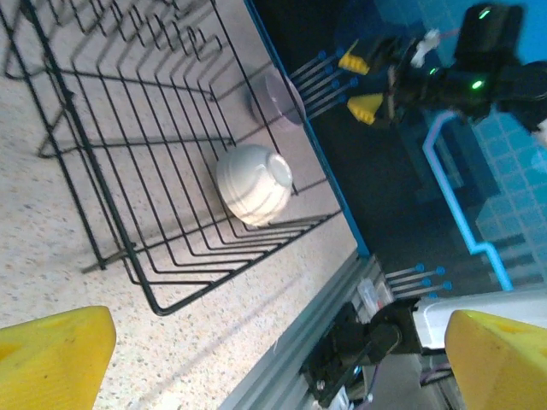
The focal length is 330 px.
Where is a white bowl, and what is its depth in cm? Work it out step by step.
Location: (253, 174)
Edges: (225, 153), (282, 209)
Apparent size = sqrt((282 - 225)^2 + (209 - 153)^2) = 80 px
Actual size ≈ 10.6 cm
Distance = focal length * actual size / apparent size = 330 * 10.6 / 80 = 43.7 cm
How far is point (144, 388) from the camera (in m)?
0.297
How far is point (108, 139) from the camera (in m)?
0.360
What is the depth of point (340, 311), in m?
0.595
